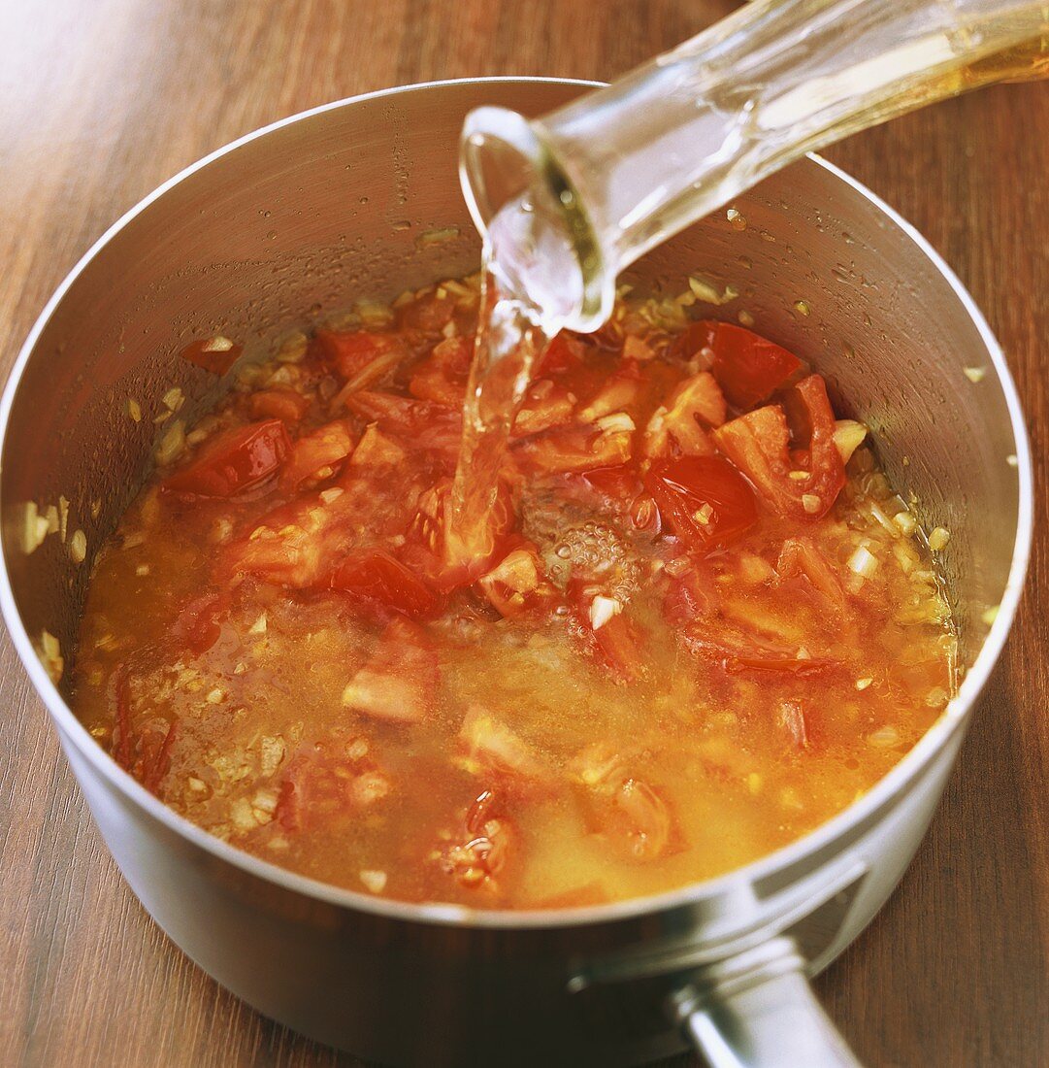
### I'd like to know the distance between the chopped tomato piece seen at column 748, row 651 and the bottle mouth seen at column 540, row 224. Give it in m.
0.098 metres

### Estimate depth: the bottle mouth seen at column 540, row 224. Give it in m.
0.342 metres

### What's the 3D distance point column 408, row 389 to point column 455, row 714? Give it in m.
0.086 metres

### More than 0.19 metres between the camera and the chopped tomato piece seen at column 748, row 651? Write 1 for yes and 0 for no.
1

### Tell me the distance from the viewpoint to point column 408, row 389. Give it in m.
0.434 metres

### Can you tell how far point column 61, row 53 is from the camera? Give it in m.
0.479 metres

### Looking at this photo, what's the depth of point column 455, row 714? Give it in m.
0.380 metres

